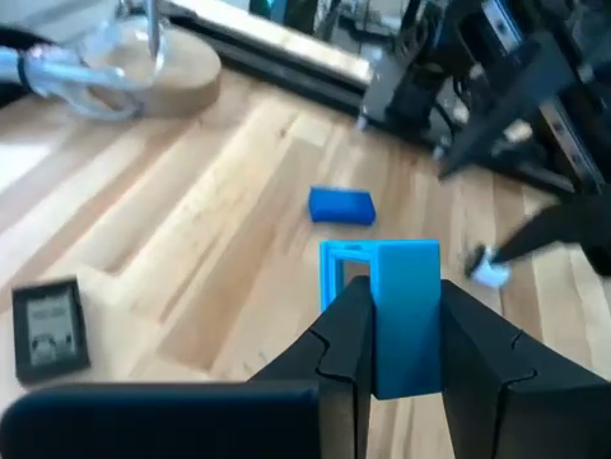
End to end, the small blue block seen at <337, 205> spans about 6.5 centimeters.
